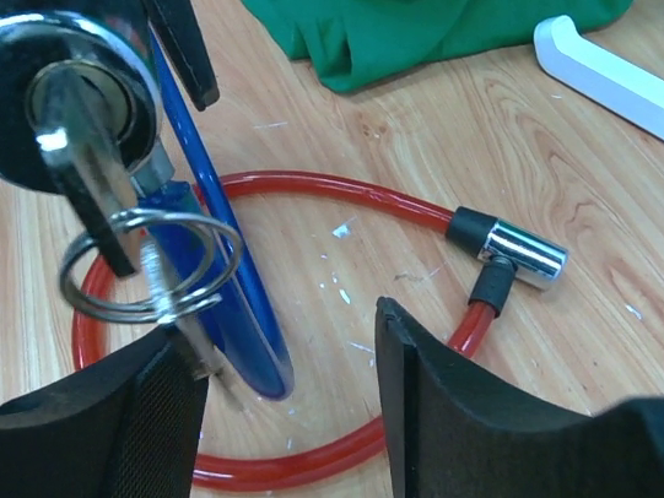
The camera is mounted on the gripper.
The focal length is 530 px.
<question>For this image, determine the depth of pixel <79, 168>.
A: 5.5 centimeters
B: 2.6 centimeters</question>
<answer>A</answer>
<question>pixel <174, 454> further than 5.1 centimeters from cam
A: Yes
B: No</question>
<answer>A</answer>
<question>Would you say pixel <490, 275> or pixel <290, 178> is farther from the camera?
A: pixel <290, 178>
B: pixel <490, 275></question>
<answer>A</answer>
